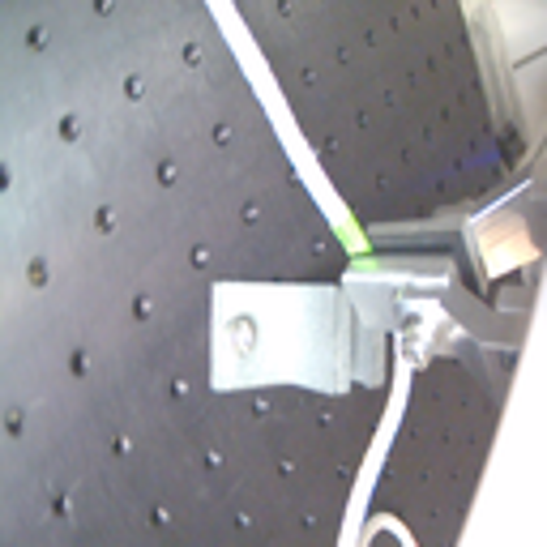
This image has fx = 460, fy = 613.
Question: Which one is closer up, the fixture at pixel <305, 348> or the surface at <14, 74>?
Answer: the surface at <14, 74>

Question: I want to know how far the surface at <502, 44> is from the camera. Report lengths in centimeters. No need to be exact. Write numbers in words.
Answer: forty-eight centimetres

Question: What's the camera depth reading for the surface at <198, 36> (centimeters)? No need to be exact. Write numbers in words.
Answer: fifteen centimetres

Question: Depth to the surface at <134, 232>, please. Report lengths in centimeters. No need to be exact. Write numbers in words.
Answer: fourteen centimetres

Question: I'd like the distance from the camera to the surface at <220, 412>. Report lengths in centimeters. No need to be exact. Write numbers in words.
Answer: sixteen centimetres

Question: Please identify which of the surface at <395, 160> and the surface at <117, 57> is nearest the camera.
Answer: the surface at <117, 57>

